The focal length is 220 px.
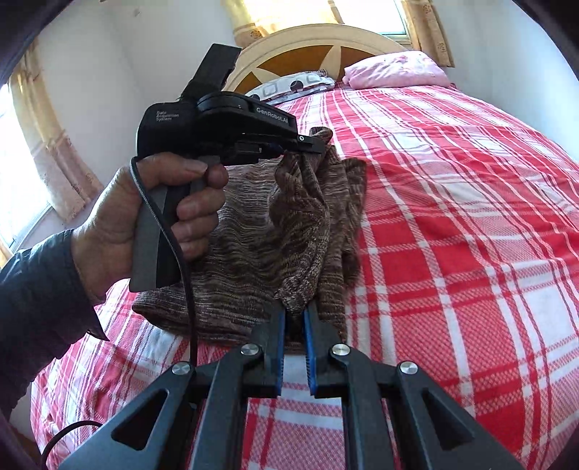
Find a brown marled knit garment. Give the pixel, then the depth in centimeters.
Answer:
(253, 231), 19.3 centimeters

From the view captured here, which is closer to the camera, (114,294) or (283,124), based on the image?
(283,124)

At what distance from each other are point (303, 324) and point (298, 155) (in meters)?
0.160

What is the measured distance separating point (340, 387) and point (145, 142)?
0.161 meters

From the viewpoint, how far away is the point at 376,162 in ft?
0.890

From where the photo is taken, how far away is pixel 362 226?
0.191 meters

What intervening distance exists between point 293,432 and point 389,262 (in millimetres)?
128

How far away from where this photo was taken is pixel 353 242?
0.541 ft

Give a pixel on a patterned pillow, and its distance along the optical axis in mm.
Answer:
[290,87], 1062 mm

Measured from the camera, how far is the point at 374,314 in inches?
4.91

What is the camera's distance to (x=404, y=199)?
0.202 m

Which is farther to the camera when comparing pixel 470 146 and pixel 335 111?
pixel 335 111

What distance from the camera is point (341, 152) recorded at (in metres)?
0.325

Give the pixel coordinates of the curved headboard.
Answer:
(319,47)

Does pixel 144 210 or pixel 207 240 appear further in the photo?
pixel 207 240

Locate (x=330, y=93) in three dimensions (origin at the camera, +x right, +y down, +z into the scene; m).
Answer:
(0.199, -0.804, 0.933)

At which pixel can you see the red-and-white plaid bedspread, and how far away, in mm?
(451,234), 146 mm

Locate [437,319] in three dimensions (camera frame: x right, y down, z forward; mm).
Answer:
(85, 41, 105)

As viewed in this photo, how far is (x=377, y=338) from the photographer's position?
113 millimetres

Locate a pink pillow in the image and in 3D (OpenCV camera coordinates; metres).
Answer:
(393, 71), at (0.521, -0.904, 0.771)

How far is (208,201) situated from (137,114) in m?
2.205

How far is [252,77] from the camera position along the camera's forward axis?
128.0cm
